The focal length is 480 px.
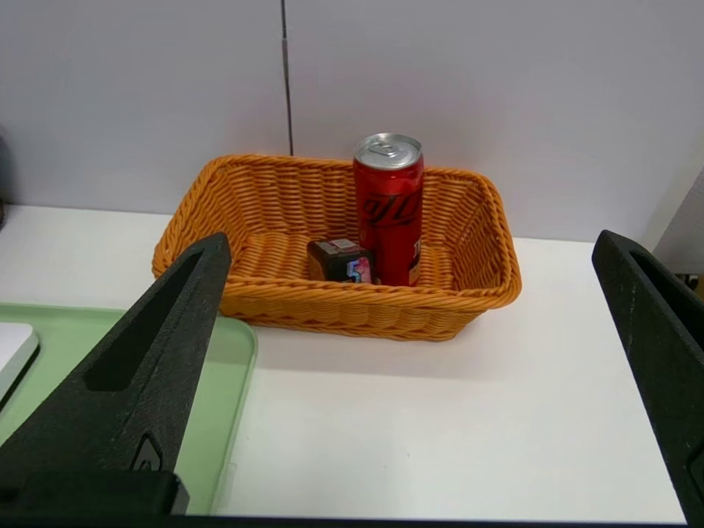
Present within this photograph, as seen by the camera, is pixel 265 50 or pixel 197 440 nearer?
pixel 197 440

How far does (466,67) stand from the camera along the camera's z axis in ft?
1.413

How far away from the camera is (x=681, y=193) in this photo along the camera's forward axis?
0.518m

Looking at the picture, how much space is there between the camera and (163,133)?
0.499m

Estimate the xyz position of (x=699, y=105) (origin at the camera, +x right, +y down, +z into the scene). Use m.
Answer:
(0.333, -0.152, 0.443)

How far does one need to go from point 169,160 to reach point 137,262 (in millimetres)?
114

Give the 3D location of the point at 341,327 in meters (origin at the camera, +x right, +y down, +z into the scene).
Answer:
(-0.009, 0.056, 0.426)

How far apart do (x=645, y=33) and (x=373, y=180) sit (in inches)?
10.77

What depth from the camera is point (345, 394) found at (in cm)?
39.0

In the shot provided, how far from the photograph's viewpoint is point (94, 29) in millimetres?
434

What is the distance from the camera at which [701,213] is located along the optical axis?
4.540 feet

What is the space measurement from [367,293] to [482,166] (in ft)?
0.754

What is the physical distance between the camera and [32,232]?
21.37 inches

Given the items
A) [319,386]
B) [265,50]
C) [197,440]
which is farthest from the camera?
[265,50]

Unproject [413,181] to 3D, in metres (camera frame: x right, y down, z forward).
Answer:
(0.048, -0.064, 0.370)

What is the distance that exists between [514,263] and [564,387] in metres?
0.118

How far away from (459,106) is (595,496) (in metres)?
0.350

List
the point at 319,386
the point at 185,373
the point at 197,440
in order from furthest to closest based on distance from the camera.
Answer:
the point at 319,386 > the point at 197,440 > the point at 185,373

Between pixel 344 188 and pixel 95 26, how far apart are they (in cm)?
26.7

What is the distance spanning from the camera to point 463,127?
18.58 inches

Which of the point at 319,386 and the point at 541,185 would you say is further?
the point at 541,185

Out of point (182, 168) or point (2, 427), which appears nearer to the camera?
point (2, 427)

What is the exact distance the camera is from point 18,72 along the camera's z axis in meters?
0.469
